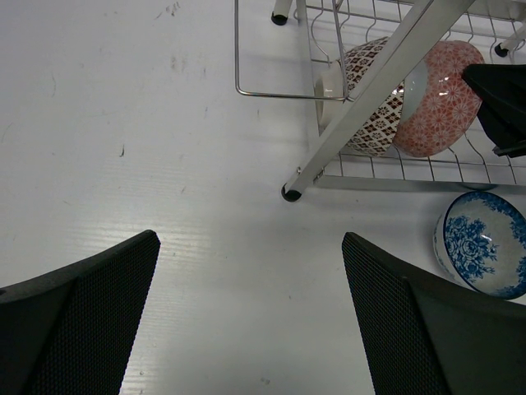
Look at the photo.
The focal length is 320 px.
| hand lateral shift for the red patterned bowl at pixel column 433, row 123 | 15.2 cm to the right. |
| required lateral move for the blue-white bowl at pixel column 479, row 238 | Right. |
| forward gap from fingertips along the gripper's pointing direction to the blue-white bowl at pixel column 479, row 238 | 13.3 cm. |
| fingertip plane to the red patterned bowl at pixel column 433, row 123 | 14.7 cm. |
